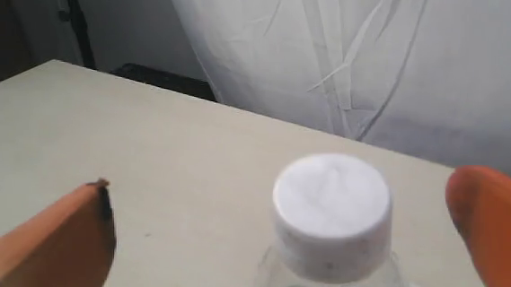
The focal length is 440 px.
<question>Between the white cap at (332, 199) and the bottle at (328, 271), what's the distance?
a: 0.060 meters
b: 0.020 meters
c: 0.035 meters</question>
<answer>b: 0.020 meters</answer>
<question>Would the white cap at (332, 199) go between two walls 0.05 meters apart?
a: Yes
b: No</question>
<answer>a: Yes</answer>
